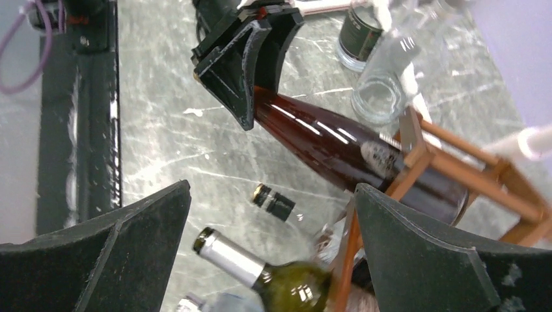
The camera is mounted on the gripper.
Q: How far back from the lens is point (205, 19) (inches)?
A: 11.3 inches
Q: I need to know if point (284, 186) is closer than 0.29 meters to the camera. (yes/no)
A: no
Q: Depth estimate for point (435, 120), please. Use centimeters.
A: 50.2 centimeters
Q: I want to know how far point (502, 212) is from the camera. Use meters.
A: 0.459 meters
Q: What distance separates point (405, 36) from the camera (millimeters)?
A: 360 millimeters
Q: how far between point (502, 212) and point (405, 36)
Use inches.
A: 13.2 inches
